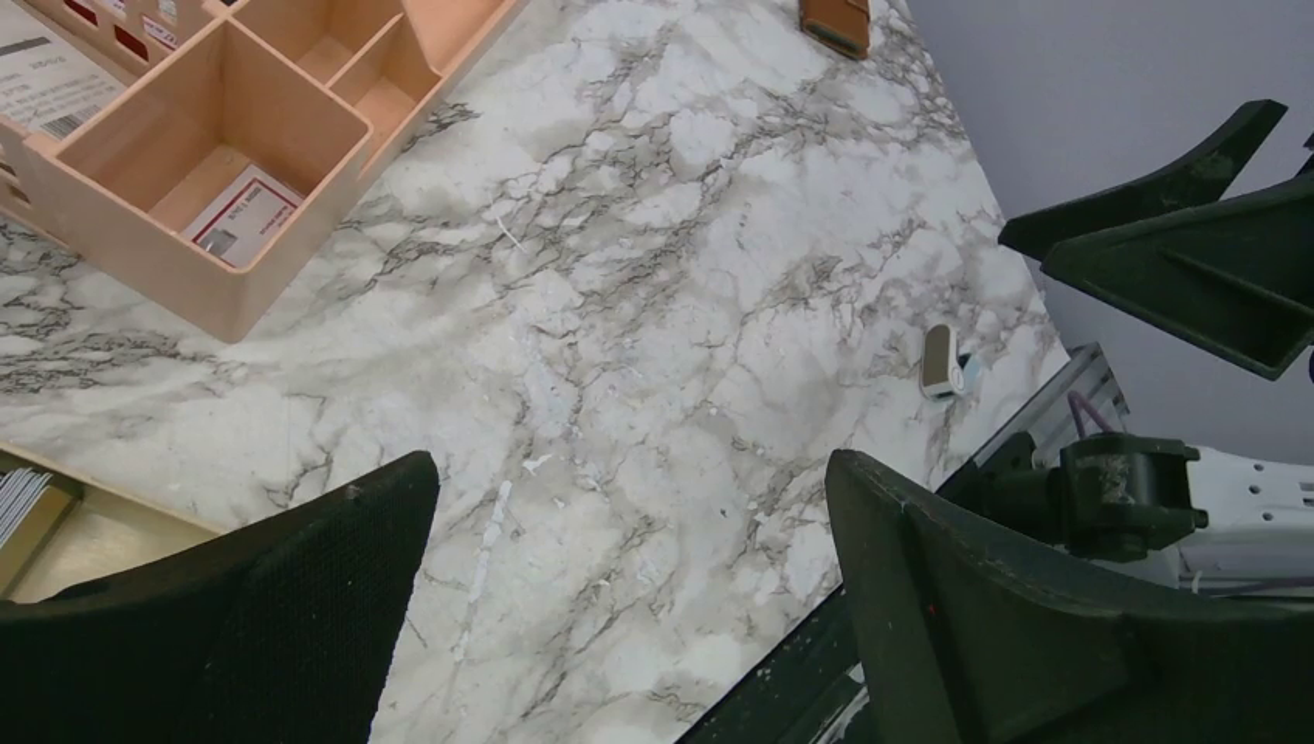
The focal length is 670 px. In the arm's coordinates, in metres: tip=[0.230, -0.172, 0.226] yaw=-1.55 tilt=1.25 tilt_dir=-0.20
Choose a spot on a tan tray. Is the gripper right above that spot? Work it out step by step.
Tan tray: pixel (298, 86)
Going straight down, the gripper lands at: (399, 535)
Gap right in the picture ≈ -0.076 m
Gap up in the picture ≈ 0.164 m
Picture right, in the arm's axes = (cos(yaw), sin(yaw)) = (cos(-1.55), sin(-1.55)) = (0.021, -1.000)
Picture up, in the arm's axes = (-sin(yaw), cos(yaw)) = (1.000, 0.021)
Move = gap right × picture right + gap up × picture up = -0.076 × (0.021, -1.000) + 0.164 × (1.000, 0.021) = (0.162, 0.079) m
New position = tip + move = (0.230, -0.172) + (0.162, 0.079) = (0.392, -0.093) m
Length of the move = √(0.162² + 0.079²) = 0.180 m
Lined up (within 0.02 m)? 0.180 ≥ 0.02, so no
